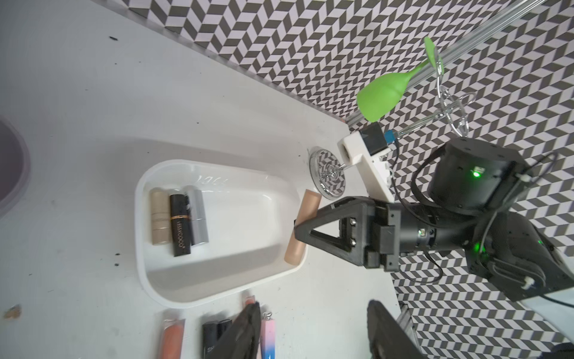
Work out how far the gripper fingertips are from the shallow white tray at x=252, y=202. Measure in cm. 32.6 cm.
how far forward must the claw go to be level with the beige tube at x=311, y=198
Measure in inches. 5.6 in.
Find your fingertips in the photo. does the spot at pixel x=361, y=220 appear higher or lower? Higher.
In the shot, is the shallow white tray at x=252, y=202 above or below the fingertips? Above.
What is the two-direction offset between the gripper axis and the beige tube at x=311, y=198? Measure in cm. Right by 0.9 cm / down by 2.2 cm.
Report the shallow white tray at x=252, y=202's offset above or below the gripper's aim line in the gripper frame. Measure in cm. Down by 11.1 cm.
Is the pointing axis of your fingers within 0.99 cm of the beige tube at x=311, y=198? No.
